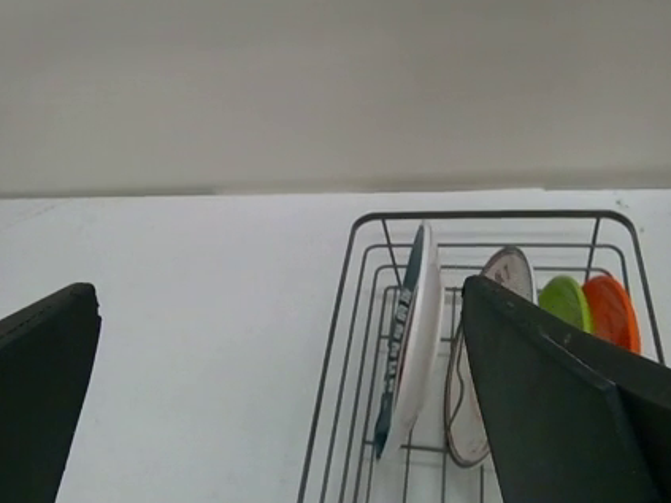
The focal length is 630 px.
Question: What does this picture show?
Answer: A wire dish rack holding several upright plates or dishes stands on a white surface, seen between the dark fingers of a gripper.

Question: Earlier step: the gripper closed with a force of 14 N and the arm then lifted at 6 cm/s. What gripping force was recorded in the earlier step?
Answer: 14 N

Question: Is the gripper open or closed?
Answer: Open

Question: Measure the rack at (338, 381) to point (218, 438), straight line. (Unit: millimetres)
Answer: approx. 129 mm

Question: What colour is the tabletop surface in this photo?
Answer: White

